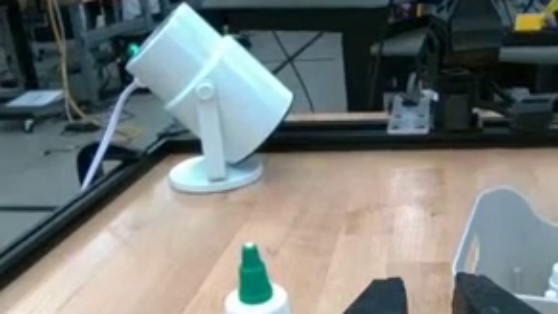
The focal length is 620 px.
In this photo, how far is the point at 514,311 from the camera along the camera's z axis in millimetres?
83

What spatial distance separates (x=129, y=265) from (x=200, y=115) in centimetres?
17.0

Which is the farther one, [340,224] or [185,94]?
[185,94]

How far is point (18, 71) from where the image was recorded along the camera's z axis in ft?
12.01

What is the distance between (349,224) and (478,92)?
0.873 feet

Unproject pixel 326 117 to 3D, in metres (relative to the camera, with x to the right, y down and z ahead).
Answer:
(0.062, -0.048, 0.771)

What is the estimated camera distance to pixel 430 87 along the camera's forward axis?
2.262 ft

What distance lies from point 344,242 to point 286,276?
64 mm

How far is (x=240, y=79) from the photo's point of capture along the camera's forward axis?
1.930 ft

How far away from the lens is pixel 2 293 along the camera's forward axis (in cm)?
46.1

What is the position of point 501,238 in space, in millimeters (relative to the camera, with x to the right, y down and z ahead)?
(139, 51, 369)

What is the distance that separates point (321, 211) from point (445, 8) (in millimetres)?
273

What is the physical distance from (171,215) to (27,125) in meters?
3.17

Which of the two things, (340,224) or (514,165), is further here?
(514,165)

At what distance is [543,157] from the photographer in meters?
0.61

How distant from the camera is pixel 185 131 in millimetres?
749

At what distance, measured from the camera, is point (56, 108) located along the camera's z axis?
139.23 inches

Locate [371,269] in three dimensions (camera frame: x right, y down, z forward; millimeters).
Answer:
(67, 81, 441)

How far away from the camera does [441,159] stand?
0.63m

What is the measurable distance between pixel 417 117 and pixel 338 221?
231mm
